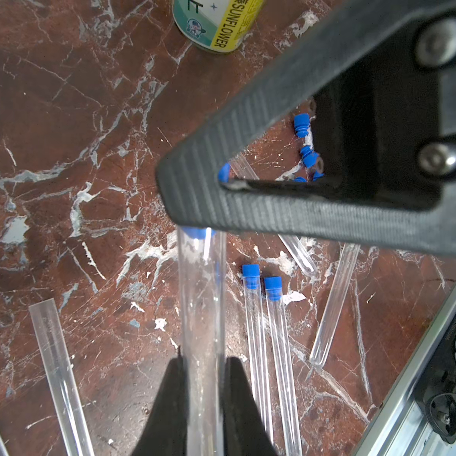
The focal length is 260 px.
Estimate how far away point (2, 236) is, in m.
0.180
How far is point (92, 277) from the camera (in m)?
0.196
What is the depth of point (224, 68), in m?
0.264
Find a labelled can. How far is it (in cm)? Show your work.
Location: (214, 22)
Edges: (177, 26), (250, 26)
Size in the image = 250 - 177 = 73 px
True size ≈ 7.0 cm
Distance from the camera = focal length * true size / size in the image = 260 * 7.0 / 73 = 24.9 cm
